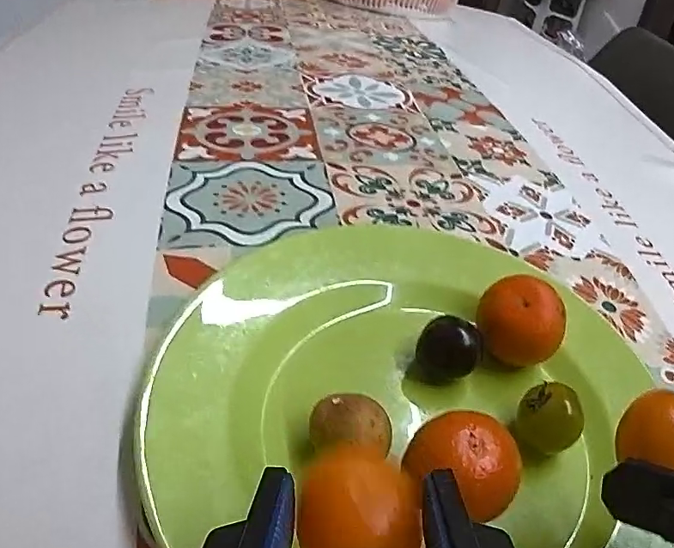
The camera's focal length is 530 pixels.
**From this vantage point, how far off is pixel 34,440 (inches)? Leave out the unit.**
6.7

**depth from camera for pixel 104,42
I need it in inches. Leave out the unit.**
20.8

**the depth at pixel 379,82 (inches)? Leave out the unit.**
19.1

